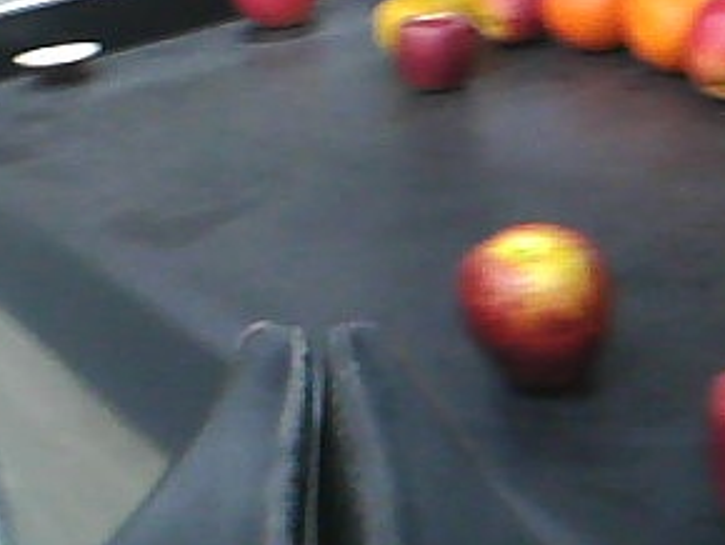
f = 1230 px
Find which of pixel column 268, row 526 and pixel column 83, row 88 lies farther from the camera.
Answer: pixel column 83, row 88
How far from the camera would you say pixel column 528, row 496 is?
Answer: approx. 572 millimeters
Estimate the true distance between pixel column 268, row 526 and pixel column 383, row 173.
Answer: approx. 898 millimeters
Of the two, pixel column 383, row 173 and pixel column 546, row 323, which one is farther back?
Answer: pixel column 383, row 173
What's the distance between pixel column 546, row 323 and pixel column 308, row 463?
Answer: approx. 530 millimeters
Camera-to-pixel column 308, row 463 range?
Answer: approx. 98 millimeters
